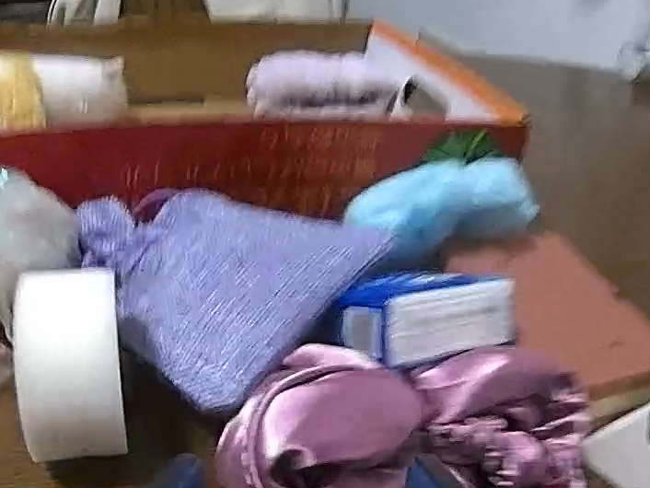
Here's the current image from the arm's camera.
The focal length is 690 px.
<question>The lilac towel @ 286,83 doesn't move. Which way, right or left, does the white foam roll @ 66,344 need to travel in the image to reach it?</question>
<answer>right</answer>
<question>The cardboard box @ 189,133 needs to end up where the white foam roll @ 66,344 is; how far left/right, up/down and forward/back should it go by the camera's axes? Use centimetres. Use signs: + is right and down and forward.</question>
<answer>-1.5, 8.5, -10.7</answer>
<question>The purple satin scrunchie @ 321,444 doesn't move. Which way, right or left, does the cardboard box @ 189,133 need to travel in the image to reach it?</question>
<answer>right</answer>
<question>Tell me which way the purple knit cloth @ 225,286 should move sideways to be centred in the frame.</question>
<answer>right</answer>
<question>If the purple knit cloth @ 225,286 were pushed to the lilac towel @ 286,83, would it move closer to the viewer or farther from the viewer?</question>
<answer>farther</answer>
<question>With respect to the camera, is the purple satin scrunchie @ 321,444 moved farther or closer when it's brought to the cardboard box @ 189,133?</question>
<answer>farther</answer>
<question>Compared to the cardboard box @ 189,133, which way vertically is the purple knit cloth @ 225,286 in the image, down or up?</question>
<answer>down</answer>
